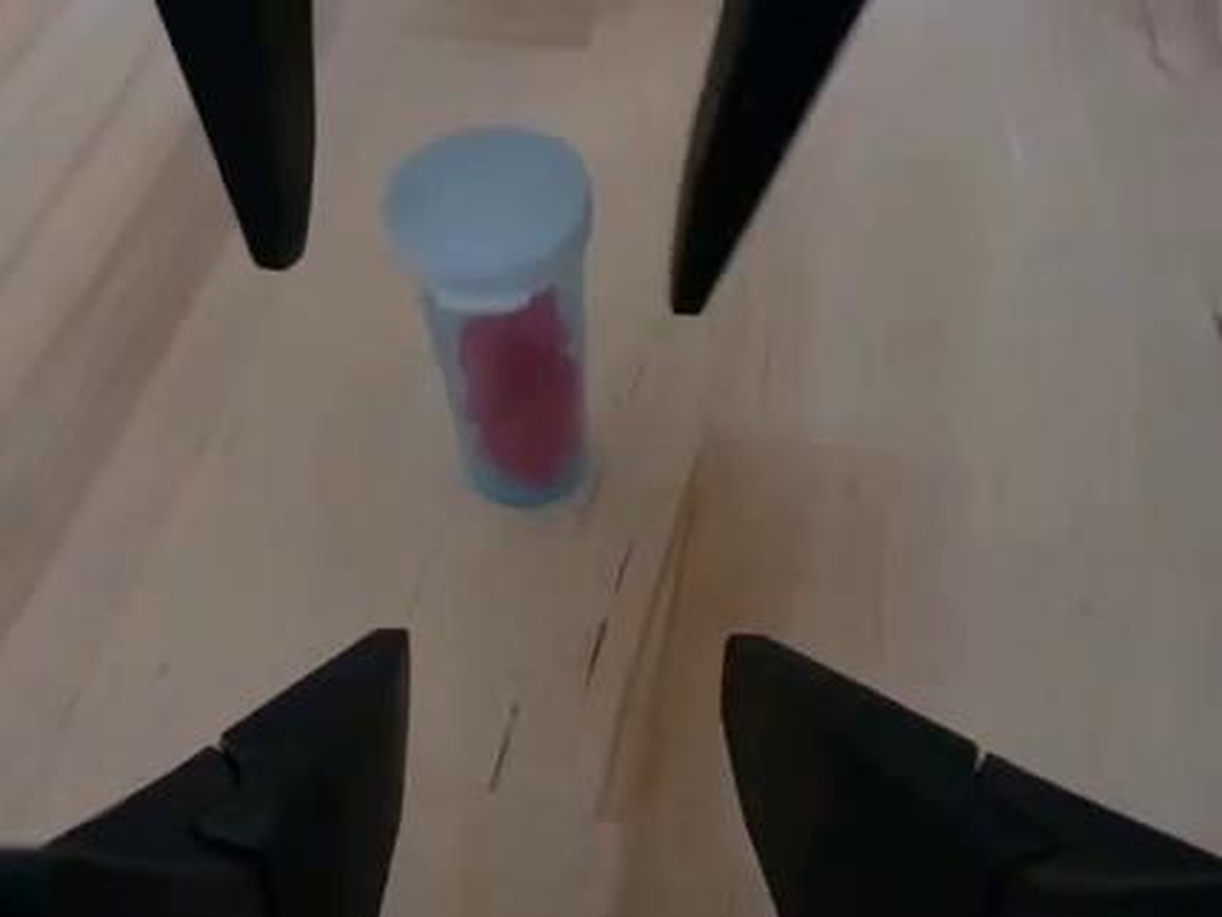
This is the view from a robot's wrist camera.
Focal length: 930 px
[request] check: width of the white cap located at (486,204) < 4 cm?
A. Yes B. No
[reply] A
